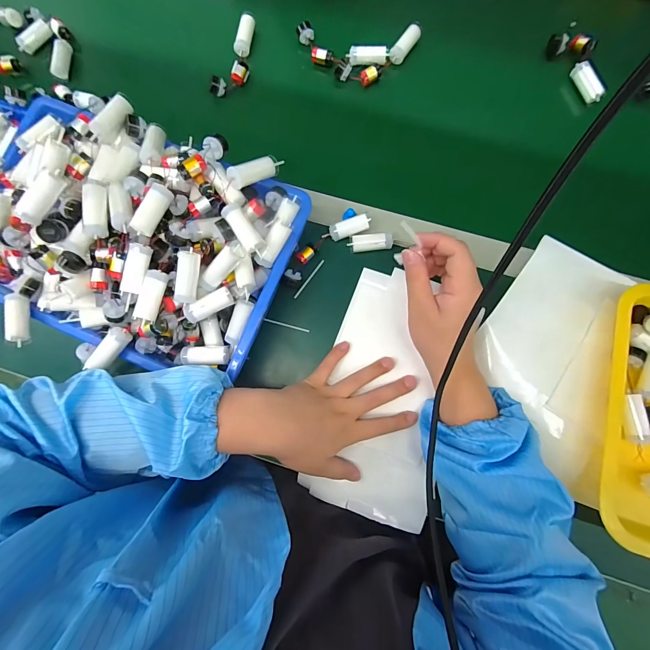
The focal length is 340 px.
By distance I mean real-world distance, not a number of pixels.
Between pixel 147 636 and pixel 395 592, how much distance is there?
202 mm

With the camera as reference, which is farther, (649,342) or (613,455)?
(649,342)

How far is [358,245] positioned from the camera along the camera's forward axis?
0.42 metres

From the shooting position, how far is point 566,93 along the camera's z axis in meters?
0.47

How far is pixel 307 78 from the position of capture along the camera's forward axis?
487 mm

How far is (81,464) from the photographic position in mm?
278

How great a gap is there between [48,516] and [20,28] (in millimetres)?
671

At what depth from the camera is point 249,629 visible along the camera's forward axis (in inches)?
6.79

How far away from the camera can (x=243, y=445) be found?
296 millimetres

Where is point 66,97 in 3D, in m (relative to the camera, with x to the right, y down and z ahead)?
(-0.365, -0.321, 0.482)

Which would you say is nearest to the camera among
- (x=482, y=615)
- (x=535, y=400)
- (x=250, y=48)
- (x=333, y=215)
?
(x=482, y=615)

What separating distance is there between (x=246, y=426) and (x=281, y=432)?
0.106ft

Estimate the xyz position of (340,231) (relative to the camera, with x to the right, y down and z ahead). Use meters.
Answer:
(0.019, -0.114, 0.416)

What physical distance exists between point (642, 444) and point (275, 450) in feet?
1.17

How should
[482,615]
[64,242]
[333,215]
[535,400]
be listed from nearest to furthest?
1. [482,615]
2. [64,242]
3. [535,400]
4. [333,215]

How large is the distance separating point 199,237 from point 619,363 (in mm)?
441

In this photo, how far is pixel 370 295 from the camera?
0.41 metres

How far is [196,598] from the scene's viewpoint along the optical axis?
0.636 ft

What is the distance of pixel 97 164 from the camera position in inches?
13.99

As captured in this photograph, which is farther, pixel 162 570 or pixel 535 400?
pixel 535 400

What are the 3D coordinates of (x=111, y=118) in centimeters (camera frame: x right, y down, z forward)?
(-23.1, -22.3, 36.9)

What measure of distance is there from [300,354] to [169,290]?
0.16m

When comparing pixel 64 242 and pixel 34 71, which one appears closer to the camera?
pixel 64 242
